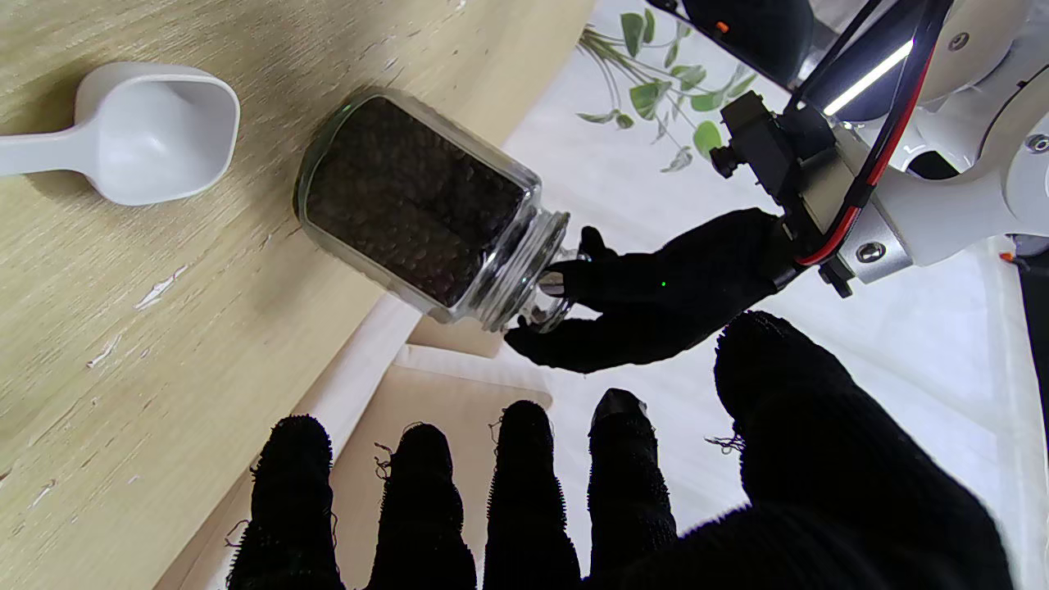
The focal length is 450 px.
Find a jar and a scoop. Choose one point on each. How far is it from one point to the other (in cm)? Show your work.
Jar: pixel (409, 206), depth ≈ 25.2 cm
Scoop: pixel (147, 135), depth ≈ 14.0 cm
Offset in the image plane ≈ 5.6 cm
Depth offset = 25.2 - 14.0 = 11.2 cm
Total distance = √(offset in the image plane² + depth offset²) = √(5.6² + 11.2²) = 12.5 cm
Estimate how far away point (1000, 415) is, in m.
0.778
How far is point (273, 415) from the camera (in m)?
0.470
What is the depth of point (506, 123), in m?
0.723
